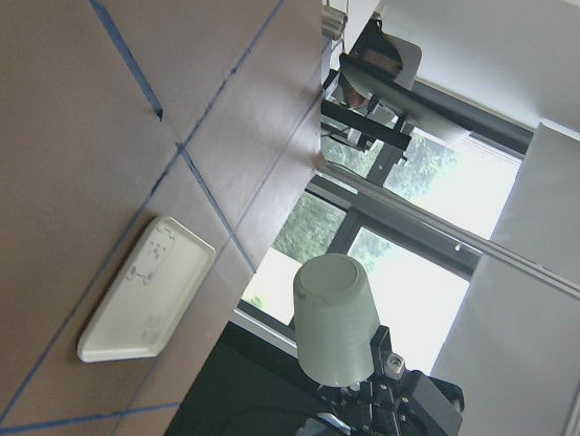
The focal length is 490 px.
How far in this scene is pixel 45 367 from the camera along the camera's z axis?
23.60 inches

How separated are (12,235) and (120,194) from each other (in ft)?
0.48

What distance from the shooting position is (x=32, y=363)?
56.9 centimetres

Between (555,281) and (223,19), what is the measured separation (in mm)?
1136

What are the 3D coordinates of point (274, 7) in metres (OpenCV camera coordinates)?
(-0.022, -0.305, 0.706)

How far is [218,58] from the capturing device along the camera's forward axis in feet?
2.06

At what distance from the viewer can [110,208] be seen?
0.56m

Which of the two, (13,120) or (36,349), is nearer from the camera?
(13,120)

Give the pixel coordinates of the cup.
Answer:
[333, 321]

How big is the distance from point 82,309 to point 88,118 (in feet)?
0.89

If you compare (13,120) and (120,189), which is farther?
(120,189)

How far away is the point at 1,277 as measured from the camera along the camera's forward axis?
0.45m

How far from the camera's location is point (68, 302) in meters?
0.58

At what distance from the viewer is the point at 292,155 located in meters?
1.19

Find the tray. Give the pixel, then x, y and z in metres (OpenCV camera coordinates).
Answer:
(143, 303), at (-0.232, 0.136, 0.777)

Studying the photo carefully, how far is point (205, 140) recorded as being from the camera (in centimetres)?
70.9

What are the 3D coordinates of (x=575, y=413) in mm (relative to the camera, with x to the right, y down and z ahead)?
(723, 495, 1221)

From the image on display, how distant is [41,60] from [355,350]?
0.35 meters

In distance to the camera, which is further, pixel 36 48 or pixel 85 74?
pixel 85 74
